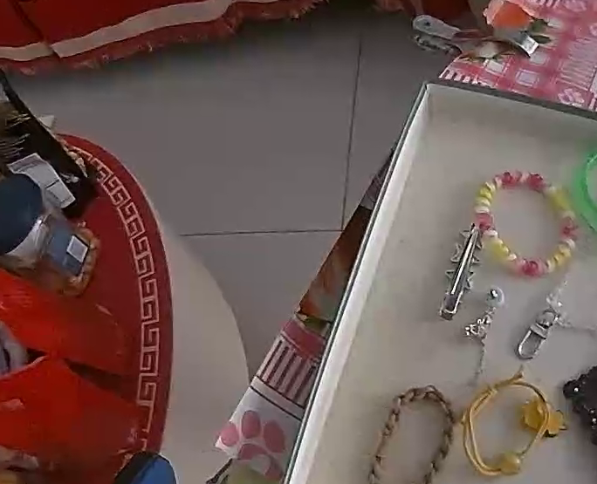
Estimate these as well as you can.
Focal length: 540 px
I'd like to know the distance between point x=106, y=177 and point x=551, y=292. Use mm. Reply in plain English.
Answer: In the real scene, point x=106, y=177 and point x=551, y=292 are separated by 599 mm, point to point.
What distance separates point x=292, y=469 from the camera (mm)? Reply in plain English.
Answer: Seen from the camera, point x=292, y=469 lies at a depth of 249 mm.
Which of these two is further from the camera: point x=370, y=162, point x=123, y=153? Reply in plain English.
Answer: In this photo, of point x=370, y=162 and point x=123, y=153, the more distant one is point x=123, y=153.
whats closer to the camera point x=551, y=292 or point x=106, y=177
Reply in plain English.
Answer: Of point x=106, y=177 and point x=551, y=292, the one nearer the lens is point x=551, y=292.
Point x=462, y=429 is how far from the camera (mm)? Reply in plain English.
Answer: From the lens, point x=462, y=429 is about 263 mm away.
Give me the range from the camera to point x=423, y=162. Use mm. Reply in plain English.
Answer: Point x=423, y=162 is at a depth of 349 mm.
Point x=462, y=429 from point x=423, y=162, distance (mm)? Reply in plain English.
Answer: Measured point to point, point x=462, y=429 and point x=423, y=162 are 175 mm apart.
